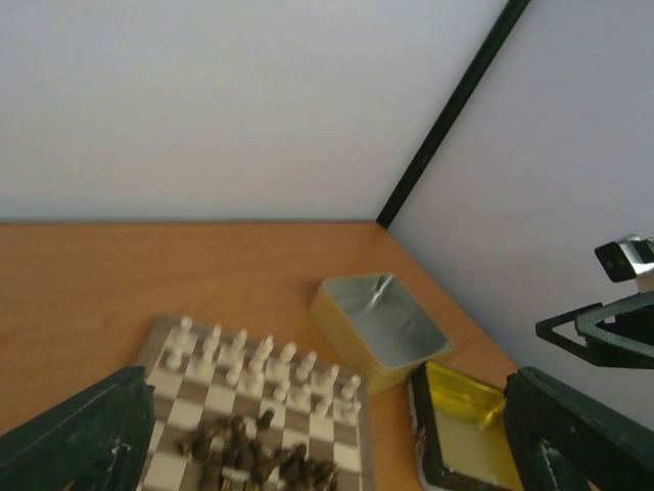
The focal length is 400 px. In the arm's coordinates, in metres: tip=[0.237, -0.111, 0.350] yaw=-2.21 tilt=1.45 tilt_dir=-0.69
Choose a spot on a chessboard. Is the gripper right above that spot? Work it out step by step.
Chessboard: pixel (194, 394)
Spot straight below the gripper: below the picture
Offset right in the picture ≈ -0.011 m
Offset up in the picture ≈ 0.215 m
Picture right, in the arm's axes = (cos(yaw), sin(yaw)) = (cos(-2.21), sin(-2.21)) = (-0.597, -0.803)
Picture up, in the arm's axes = (-sin(yaw), cos(yaw)) = (0.803, -0.597)
Move = offset right × picture right + offset up × picture up = -0.011 × (-0.597, -0.803) + 0.215 × (0.803, -0.597) = (0.179, -0.120) m
Goal = tip + move = (0.237, -0.111) + (0.179, -0.120) = (0.416, -0.231) m
Length of the move = √(0.179² + (-0.120)²) = 0.216 m
Lined up (within 0.02 m)? 0.216 ≥ 0.02, so no
